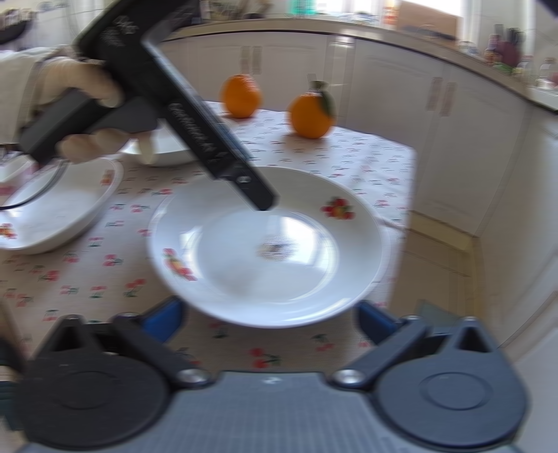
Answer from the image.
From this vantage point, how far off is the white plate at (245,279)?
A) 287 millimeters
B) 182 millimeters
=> B
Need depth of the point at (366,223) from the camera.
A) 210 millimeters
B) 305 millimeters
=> A
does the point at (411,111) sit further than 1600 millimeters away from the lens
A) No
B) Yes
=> A
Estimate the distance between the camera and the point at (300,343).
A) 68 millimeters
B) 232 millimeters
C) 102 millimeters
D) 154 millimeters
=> D
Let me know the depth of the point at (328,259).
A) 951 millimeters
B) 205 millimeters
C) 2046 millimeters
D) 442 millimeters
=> B
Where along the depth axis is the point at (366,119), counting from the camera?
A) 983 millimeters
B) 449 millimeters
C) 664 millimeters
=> A
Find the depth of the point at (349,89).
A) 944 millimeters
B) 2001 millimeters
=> A
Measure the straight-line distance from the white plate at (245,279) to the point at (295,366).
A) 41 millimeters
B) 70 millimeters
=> B
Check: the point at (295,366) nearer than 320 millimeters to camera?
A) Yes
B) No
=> A
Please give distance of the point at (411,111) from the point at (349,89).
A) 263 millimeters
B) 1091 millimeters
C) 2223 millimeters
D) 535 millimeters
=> A
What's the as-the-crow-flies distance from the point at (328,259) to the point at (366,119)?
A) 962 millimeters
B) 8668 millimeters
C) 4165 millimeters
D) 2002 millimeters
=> A
